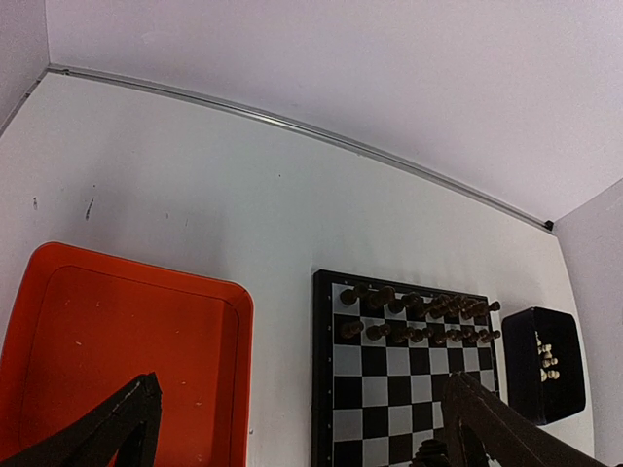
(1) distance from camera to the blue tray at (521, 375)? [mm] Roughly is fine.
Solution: 376 mm.
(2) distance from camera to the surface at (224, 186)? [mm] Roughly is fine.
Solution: 360 mm.
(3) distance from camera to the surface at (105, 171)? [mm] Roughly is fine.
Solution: 308 mm.
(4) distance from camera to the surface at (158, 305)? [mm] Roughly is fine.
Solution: 271 mm.
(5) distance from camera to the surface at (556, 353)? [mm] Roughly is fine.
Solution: 461 mm.
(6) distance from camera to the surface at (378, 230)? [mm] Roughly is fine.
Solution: 422 mm.
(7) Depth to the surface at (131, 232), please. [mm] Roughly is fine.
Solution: 292 mm.
